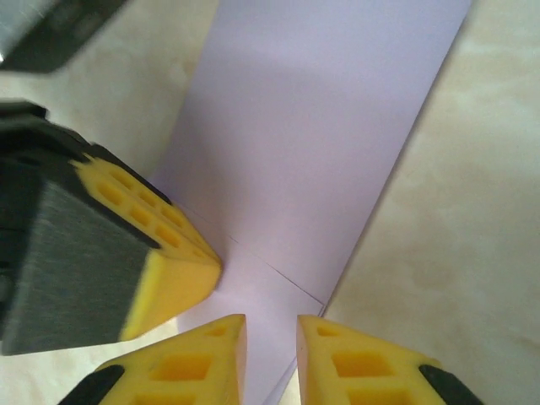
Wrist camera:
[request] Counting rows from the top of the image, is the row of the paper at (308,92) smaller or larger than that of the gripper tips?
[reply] smaller
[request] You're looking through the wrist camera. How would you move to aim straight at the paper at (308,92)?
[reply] right by 0.5 inches / up by 2.2 inches
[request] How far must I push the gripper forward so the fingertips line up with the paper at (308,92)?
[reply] around 2.3 inches
